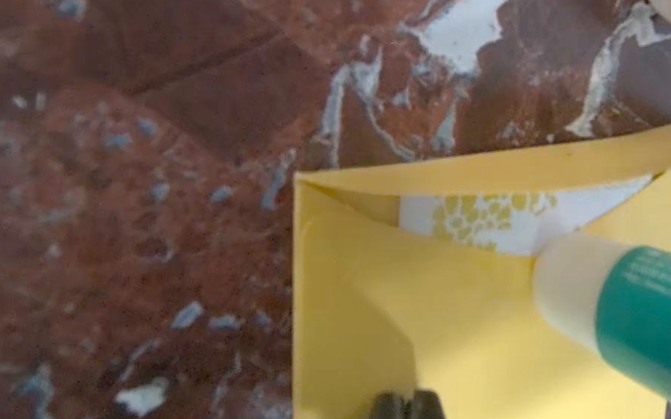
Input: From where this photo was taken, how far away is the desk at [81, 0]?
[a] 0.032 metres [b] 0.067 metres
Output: b
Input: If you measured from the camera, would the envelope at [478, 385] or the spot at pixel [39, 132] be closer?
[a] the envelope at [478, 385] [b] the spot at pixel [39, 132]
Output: b
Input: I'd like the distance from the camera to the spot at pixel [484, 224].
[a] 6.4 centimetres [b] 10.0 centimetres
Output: b
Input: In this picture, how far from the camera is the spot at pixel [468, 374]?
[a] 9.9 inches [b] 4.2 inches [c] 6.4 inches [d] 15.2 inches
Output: b
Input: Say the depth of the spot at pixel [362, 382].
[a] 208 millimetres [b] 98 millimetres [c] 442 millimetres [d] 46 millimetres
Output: b
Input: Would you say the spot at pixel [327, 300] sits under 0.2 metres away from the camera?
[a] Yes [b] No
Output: a
